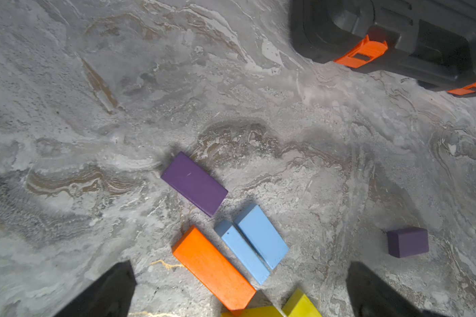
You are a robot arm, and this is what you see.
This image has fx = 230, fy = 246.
find the forward offset of the purple block seen at (182, 175) from the fingertips along the tool axis
(A) 17.0 cm
(B) 11.4 cm
B
Which direction, left or right, aligns the end effector with the orange block seen at (196, 254)?
(A) right
(B) left
B
how far do my fingers have to go to hit the long yellow block seen at (300, 310), each way
(A) right: 6.4 cm, then up: 16.4 cm, then forward: 8.0 cm
(B) left: 6.4 cm, then up: 16.4 cm, then forward: 8.0 cm
(C) left: 6.4 cm, then down: 16.4 cm, then forward: 8.0 cm
(D) right: 6.4 cm, then down: 16.4 cm, then forward: 8.0 cm
D
Lateral offset direction of the purple block seen at (182, 175) relative to the TCP: left or right?
(A) right
(B) left
B
How far to go forward till I'm level with the orange block seen at (196, 254)?
(A) 17.2 cm
(B) 3.9 cm
(C) 8.2 cm
C
